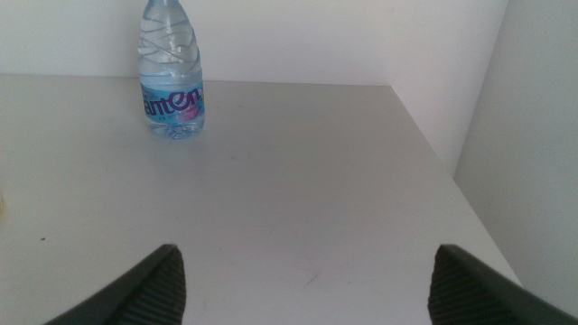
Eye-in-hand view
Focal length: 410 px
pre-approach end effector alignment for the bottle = 5.2 inches to the left and 1.2 inches up
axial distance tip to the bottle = 13.2 inches
